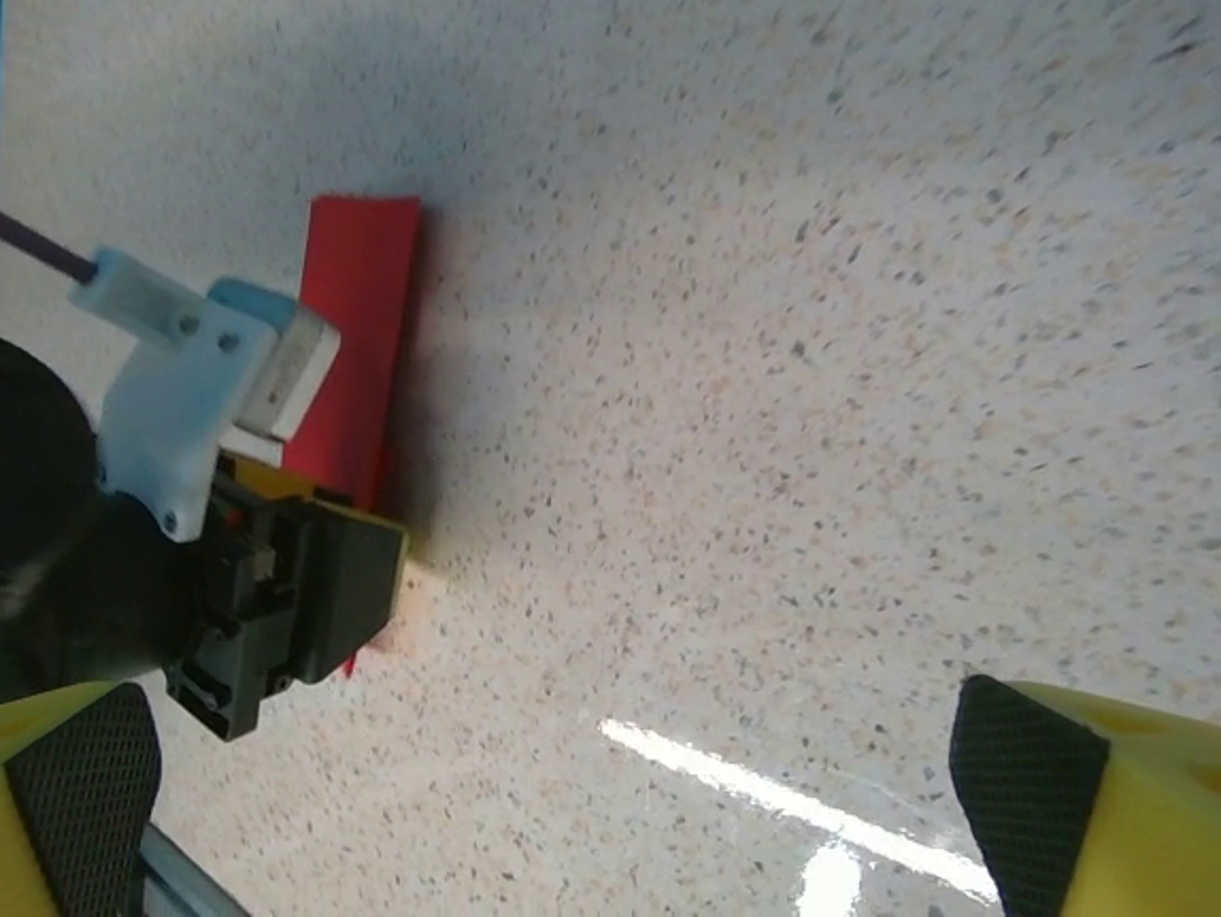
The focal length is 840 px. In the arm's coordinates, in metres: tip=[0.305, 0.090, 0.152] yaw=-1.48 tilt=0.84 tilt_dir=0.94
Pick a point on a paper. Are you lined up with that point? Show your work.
Paper: pixel (364, 352)
Going straight down, the gripper lands at: (934, 577)
Gap right in the image ≈ -0.216 m
Gap up in the image ≈ 0.075 m
Image right, in the arm's axes = (cos(yaw), sin(yaw)) = (cos(-1.48), sin(-1.48)) = (0.091, -0.996)
Image up, in the arm's axes = (-sin(yaw), cos(yaw)) = (0.996, 0.091)
Move = gap right × image right + gap up × image up = -0.216 × (0.091, -0.996) + 0.075 × (0.996, 0.091) = (0.055, 0.222) m
New position = tip + move = (0.305, 0.090) + (0.055, 0.222) = (0.360, 0.312) m
Distance to move = √(0.055² + 0.222²) = 0.229 m
Lined up (within 0.02 m)? 0.229 ≥ 0.02, so no
